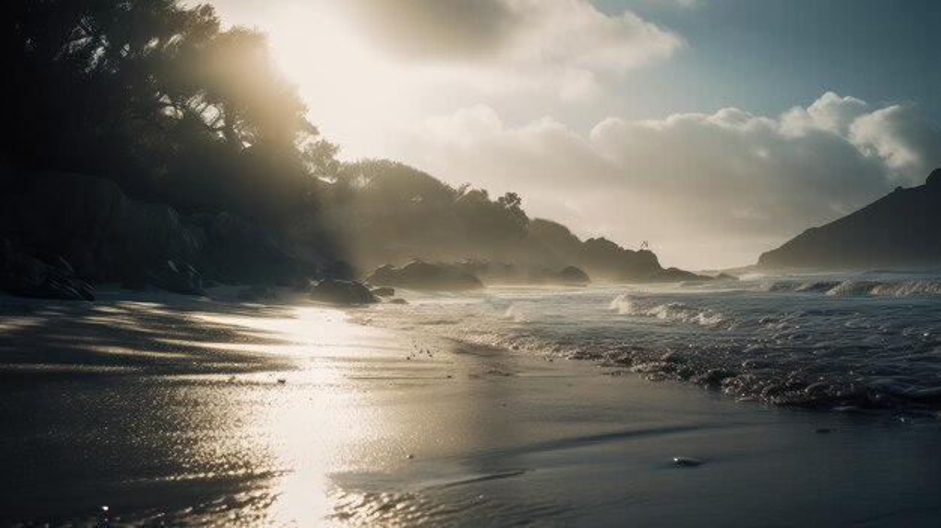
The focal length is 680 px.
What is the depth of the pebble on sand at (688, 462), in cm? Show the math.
Endpoints: (671, 461), (702, 463)
True size ≈ 14.1 cm
Size in pixels = √((702 − 671)² + (463 − 461)²) = 31 px
Distance from the camera = focal length × true size ÷ size in pixels = 680 × 14.1 ÷ 31 = 309.3 cm
